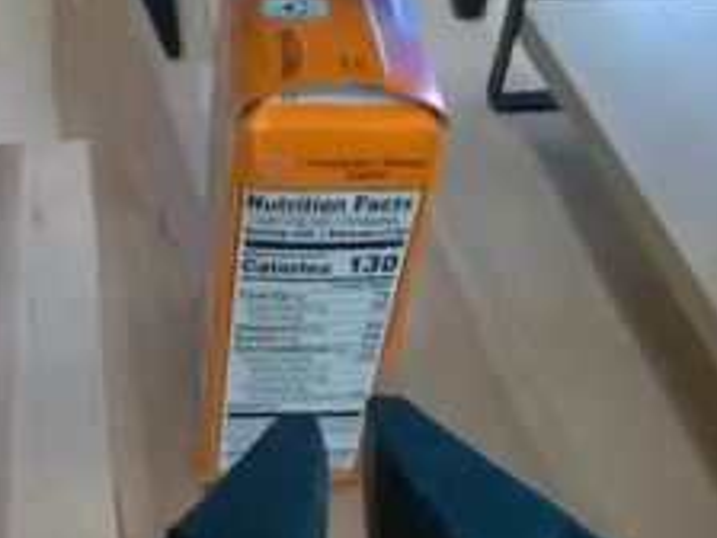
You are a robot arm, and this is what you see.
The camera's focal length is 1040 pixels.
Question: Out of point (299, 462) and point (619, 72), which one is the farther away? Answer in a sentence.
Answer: I think point (619, 72).

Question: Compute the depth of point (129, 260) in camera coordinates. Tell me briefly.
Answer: Estimated at 0.335 m.

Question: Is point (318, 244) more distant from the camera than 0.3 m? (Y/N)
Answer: N.

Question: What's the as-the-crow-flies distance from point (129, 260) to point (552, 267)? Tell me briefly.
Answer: Best guess: 0.142 m.

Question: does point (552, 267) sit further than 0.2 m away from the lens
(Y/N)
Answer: Y.

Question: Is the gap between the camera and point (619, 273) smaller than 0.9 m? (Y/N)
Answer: Y.

